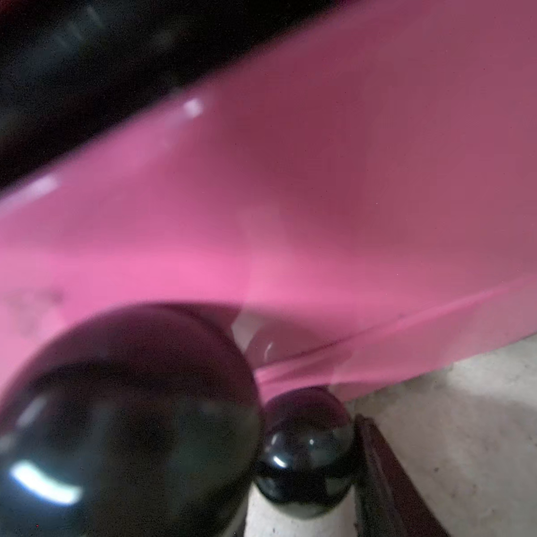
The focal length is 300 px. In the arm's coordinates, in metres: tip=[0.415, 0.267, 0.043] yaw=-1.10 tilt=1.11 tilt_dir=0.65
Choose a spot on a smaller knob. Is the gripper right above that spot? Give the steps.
Smaller knob: at (305, 460)
Where the gripper would land: (304, 438)
Gap right in the picture: about 0.005 m
Gap up in the picture: about -0.007 m
Picture right, in the arm's axes = (cos(yaw), sin(yaw)) = (cos(-1.10), sin(-1.10)) = (0.454, -0.891)
Picture up, in the arm's axes = (-sin(yaw), cos(yaw)) = (0.891, 0.454)
Move = gap right * picture right + gap up * picture up = 0.005 * (0.454, -0.891) + (-0.007) * (0.891, 0.454) = (-0.004, -0.008) m
Target = tip + move = (0.415, 0.267) + (-0.004, -0.008) = (0.411, 0.259) m
Distance to move = sqrt((-0.004)^2 + (-0.008)^2) = 0.009 m
Lined up (within 0.02 m)? 0.009 < 0.02, so yes
